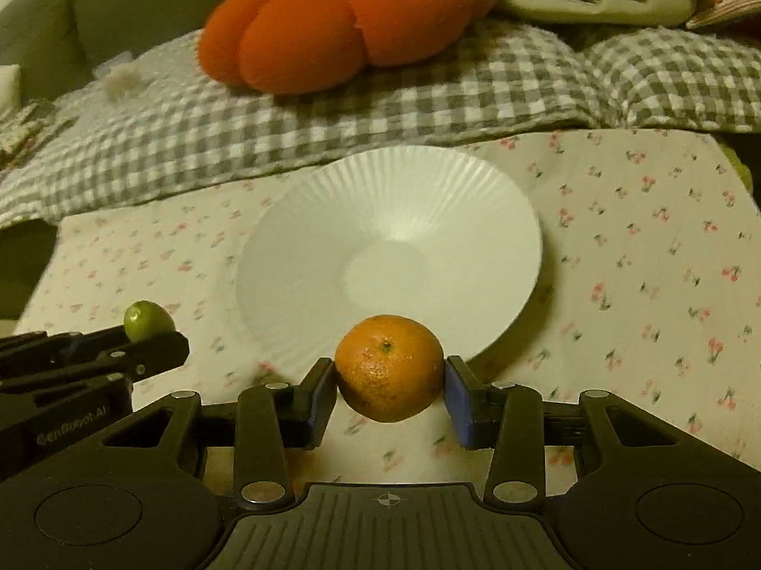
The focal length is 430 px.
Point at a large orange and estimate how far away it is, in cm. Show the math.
Position in the image: (388, 360)
Edge pixels: (389, 315), (389, 421)
Apparent size = 421 − 315 = 106 px
True size ≈ 3.5 cm
Distance = focal length × true size ÷ apparent size = 430 × 3.5 ÷ 106 = 14.2 cm
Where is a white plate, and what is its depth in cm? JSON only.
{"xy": [429, 236], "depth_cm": 32.4}
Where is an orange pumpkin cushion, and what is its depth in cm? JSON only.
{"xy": [397, 7], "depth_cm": 34.7}
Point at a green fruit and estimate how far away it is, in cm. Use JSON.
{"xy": [145, 318], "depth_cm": 18.1}
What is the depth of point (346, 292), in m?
0.311
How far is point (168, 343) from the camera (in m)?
0.175
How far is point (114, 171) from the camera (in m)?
0.454
